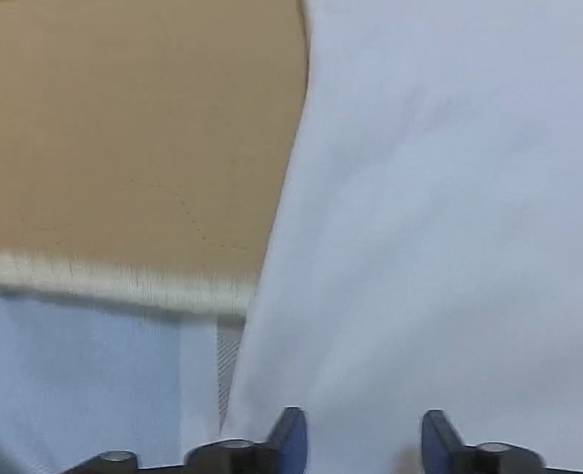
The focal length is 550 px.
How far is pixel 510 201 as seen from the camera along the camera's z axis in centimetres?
19.4

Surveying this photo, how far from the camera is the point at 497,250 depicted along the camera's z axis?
184 millimetres

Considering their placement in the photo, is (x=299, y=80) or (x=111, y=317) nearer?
(x=111, y=317)

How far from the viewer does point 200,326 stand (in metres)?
0.181

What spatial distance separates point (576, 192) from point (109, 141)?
0.636 feet

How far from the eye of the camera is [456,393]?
0.163 metres

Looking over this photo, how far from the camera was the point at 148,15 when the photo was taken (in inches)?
10.72

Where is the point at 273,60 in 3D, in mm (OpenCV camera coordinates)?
(-10, -83, 250)

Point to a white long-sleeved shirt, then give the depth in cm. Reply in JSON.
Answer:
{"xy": [566, 183], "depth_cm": 19.8}

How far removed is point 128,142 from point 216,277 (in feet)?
0.258

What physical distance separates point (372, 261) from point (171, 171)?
89 millimetres

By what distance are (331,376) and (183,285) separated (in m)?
0.061

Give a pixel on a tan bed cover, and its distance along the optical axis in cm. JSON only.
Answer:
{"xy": [53, 115], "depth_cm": 23.6}

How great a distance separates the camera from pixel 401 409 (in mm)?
161

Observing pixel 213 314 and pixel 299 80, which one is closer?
pixel 213 314

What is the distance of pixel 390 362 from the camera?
0.167m

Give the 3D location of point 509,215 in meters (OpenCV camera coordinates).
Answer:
(0.080, -0.009, 0.191)

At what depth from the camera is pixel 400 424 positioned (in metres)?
0.158
